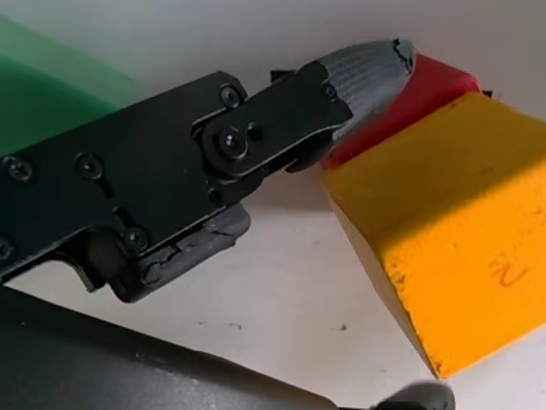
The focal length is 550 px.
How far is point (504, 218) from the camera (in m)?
0.118
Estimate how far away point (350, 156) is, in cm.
15.0
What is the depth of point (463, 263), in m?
0.122
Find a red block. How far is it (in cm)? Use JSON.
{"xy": [435, 84], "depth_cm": 15.0}
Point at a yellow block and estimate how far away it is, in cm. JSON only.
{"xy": [468, 216], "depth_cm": 11.6}
